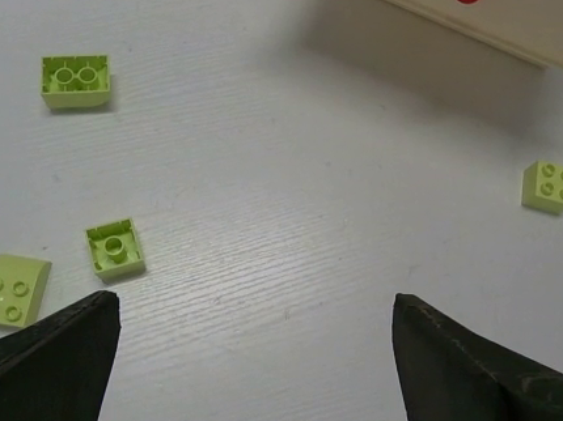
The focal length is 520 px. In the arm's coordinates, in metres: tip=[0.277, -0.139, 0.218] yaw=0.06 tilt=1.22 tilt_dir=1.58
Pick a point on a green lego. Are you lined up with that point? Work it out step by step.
Green lego: pixel (15, 280)
Spot straight below the gripper: (219, 371)
Error right in the image ≈ -0.133 m
Error up in the image ≈ 0.052 m
Image right, in the arm's axes = (cos(yaw), sin(yaw)) = (cos(0.06), sin(0.06)) = (0.998, 0.060)
Image up, in the arm's axes = (-sin(yaw), cos(yaw)) = (-0.060, 0.998)
Move = error right * image right + error up * image up = -0.133 * (0.998, 0.060) + 0.052 * (-0.060, 0.998) = (-0.136, 0.044) m
Target = tip + move = (0.277, -0.139) + (-0.136, 0.044) = (0.141, -0.095) m
Distance to move = sqrt((-0.136)^2 + 0.044^2) = 0.143 m
Lined up (within 0.02 m)? 0.143 >= 0.02, so no
